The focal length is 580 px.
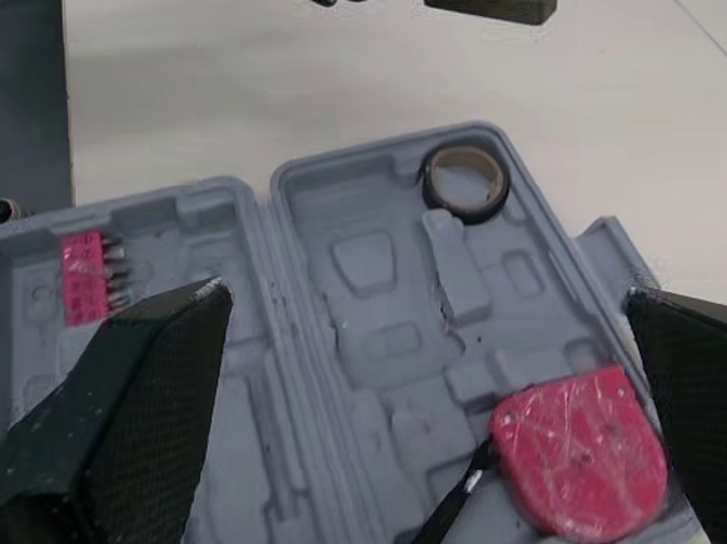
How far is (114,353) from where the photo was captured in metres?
0.070

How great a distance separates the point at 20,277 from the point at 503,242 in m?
0.216

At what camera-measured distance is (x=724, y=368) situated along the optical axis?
71 mm

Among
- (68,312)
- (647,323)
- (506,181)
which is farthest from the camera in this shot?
(506,181)

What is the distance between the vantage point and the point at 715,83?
1.112 feet

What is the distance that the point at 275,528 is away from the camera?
0.202 meters

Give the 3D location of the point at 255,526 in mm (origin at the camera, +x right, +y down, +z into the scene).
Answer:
(-36, 87, 199)

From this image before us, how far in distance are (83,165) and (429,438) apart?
0.730 ft

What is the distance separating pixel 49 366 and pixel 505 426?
0.182m

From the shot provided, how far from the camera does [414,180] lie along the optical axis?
28.6 centimetres

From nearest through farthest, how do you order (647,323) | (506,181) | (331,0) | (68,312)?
(647,323) < (331,0) < (68,312) < (506,181)

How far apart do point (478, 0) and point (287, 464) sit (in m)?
0.169

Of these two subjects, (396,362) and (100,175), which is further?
(100,175)

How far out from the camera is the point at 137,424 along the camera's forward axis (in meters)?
0.066

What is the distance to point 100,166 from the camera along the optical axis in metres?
0.303

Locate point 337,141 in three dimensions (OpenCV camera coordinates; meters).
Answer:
(-0.014, -0.069, 0.308)

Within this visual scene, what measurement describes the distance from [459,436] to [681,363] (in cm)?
15.1

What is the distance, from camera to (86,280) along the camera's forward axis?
24.6 centimetres

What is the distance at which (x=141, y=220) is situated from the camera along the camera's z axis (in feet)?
0.882

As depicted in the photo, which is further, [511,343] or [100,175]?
[100,175]

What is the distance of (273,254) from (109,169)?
11.3 centimetres

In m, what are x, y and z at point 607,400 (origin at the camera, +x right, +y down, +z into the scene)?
(0.092, 0.049, 0.216)

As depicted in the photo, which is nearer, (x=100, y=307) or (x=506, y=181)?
(x=100, y=307)
